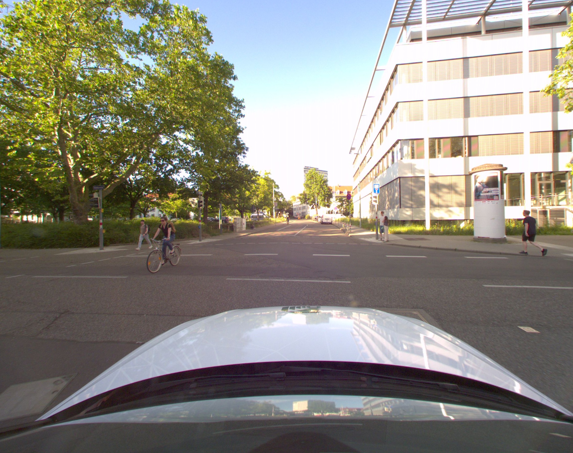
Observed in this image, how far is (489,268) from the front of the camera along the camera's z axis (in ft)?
21.7

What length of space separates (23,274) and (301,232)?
17723 mm

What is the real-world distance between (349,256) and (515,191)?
108ft

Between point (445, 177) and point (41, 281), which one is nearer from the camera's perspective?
point (41, 281)

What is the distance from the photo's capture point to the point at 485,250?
9959 millimetres

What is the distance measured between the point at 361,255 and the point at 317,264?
2.56m

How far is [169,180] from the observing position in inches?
1083

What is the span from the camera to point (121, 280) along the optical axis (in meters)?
6.63

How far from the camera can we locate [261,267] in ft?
24.7

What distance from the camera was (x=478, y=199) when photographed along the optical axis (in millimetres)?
12562

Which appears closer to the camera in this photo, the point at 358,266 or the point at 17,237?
the point at 358,266

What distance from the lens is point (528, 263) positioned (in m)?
7.19

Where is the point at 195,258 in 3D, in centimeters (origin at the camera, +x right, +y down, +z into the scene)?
(-357, 124, 976)

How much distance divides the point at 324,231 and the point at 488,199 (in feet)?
45.4

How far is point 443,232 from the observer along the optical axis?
1614 centimetres

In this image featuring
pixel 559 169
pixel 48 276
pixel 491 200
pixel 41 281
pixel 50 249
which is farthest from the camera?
pixel 559 169

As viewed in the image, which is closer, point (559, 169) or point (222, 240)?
point (222, 240)

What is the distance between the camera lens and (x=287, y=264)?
311 inches

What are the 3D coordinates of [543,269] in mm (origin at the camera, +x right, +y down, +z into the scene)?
(7017, 1161, 6275)

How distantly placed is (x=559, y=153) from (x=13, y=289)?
35.6m

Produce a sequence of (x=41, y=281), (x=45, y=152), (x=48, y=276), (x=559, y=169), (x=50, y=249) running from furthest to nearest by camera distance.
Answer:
(x=559, y=169), (x=50, y=249), (x=45, y=152), (x=48, y=276), (x=41, y=281)

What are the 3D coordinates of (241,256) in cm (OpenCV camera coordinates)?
(-177, 118, 965)

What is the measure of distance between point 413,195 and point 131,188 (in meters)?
28.7
